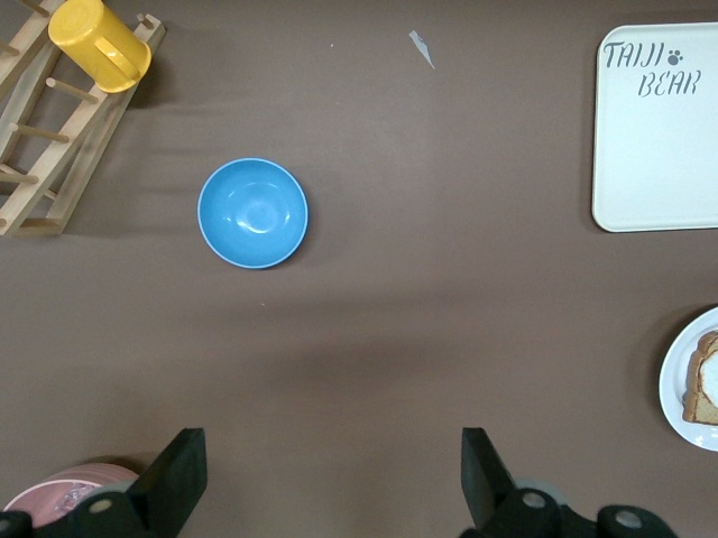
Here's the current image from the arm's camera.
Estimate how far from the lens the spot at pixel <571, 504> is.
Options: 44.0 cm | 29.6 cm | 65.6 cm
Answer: 65.6 cm
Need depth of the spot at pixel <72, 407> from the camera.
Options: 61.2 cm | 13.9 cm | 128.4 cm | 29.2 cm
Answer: 61.2 cm
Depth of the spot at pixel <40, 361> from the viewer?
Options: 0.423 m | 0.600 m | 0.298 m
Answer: 0.600 m
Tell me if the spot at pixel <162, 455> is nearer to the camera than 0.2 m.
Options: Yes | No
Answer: Yes
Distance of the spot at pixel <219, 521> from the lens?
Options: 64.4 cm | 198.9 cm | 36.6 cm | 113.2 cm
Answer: 64.4 cm
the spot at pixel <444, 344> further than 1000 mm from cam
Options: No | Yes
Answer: No
